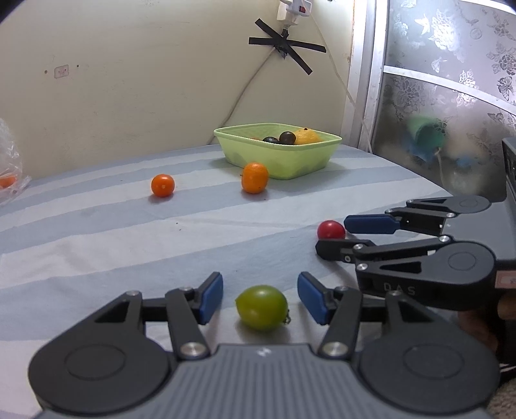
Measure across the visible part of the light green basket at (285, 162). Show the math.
Actual size ≈ 18.1 cm
Edge pixels: (219, 141), (329, 159)
Size in pixels = √((329 − 219)² + (159 − 141)²) = 111 px
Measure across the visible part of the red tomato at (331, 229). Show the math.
Actual size ≈ 2.4 cm
Edge pixels: (317, 230), (344, 229)
Size in pixels = √((344 − 317)² + (230 − 229)²) = 27 px
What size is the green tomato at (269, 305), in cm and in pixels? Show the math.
Actual size ≈ 2.9 cm
Edge pixels: (239, 315), (286, 300)
Size in pixels = √((286 − 239)² + (315 − 300)²) = 49 px
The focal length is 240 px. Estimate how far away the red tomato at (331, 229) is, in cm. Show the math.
Distance from the camera = focal length × actual size / size in pixels = 240 × 2.4 / 27 = 21.3 cm
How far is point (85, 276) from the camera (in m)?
0.15
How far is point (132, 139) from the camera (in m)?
0.43
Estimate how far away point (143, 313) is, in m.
0.08
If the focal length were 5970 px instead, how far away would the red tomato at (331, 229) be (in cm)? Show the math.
Distance from the camera = focal length × actual size / size in pixels = 5970 × 2.4 / 27 = 530.7 cm
